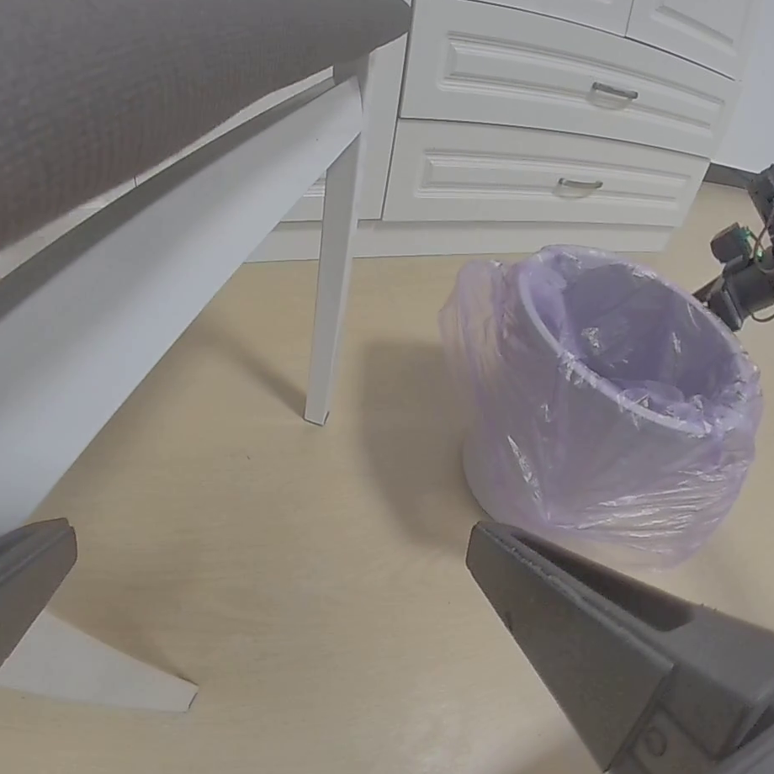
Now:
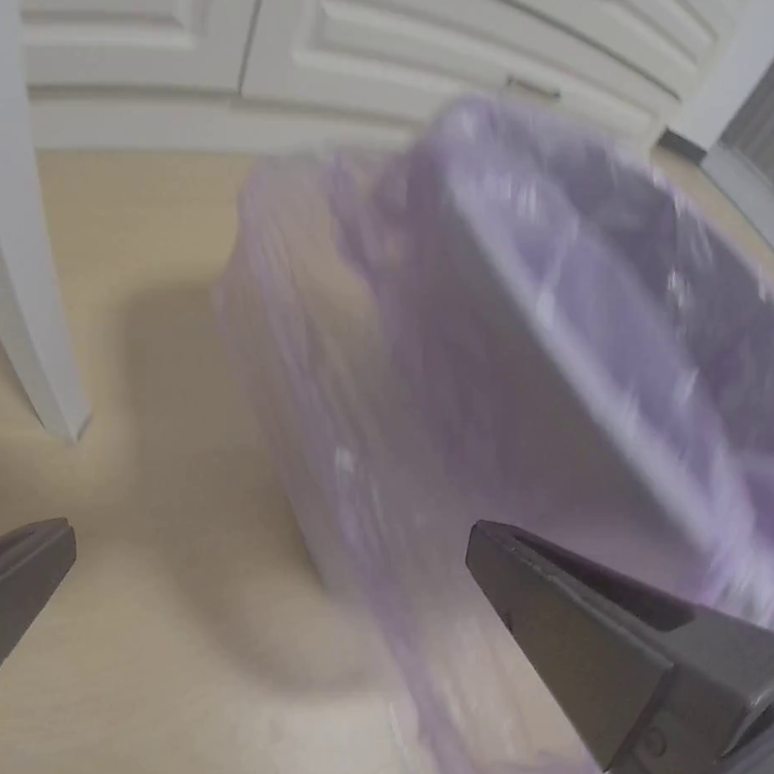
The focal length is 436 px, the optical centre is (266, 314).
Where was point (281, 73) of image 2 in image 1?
[406, 205]
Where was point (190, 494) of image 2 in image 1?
[387, 449]
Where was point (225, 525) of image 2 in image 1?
[408, 465]
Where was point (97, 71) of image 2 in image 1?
[293, 213]
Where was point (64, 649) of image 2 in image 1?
[327, 528]
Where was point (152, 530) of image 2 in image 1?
[369, 467]
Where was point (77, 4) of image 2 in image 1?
hidden
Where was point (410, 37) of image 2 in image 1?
[486, 169]
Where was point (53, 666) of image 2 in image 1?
[322, 537]
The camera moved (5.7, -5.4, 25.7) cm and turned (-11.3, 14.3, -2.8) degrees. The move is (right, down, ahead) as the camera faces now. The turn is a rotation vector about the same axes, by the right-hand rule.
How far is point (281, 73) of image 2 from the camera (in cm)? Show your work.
In image 1: (406, 205)
Lens distortion: too large to triangulate
Depth by eye ≈ 43.7 cm
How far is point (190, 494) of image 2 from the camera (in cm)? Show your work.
In image 1: (387, 449)
Lens distortion: too large to triangulate
Depth by eye ≈ 26.3 cm
